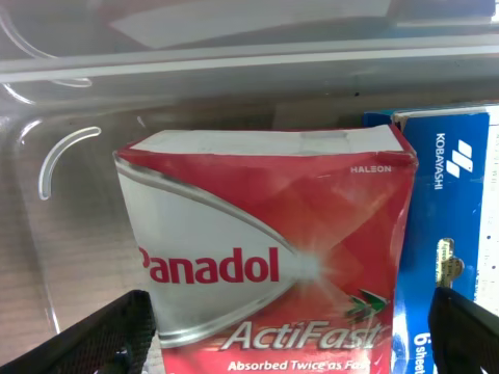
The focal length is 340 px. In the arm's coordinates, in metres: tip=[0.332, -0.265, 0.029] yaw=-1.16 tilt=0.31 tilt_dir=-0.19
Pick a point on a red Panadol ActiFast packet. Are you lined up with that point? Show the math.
Red Panadol ActiFast packet: at (267, 209)
Going straight down, the gripper lands at: (278, 307)
Error right in the picture ≈ -0.006 m
Error up in the picture ≈ 0.034 m
Picture right, in the arm's axes = (cos(yaw), sin(yaw)) = (cos(-1.16), sin(-1.16)) = (0.399, -0.917)
Picture up, in the arm's axes = (-sin(yaw), cos(yaw)) = (0.917, 0.399)
Move = error right × picture right + error up × picture up = -0.006 × (0.399, -0.917) + 0.034 × (0.917, 0.399) = (0.029, 0.019) m
New position = tip + move = (0.332, -0.265) + (0.029, 0.019) = (0.361, -0.246) m
Distance to move = √(0.029² + 0.019²) = 0.035 m
Lined up (within 0.02 m)? 0.035 ≥ 0.02, so no
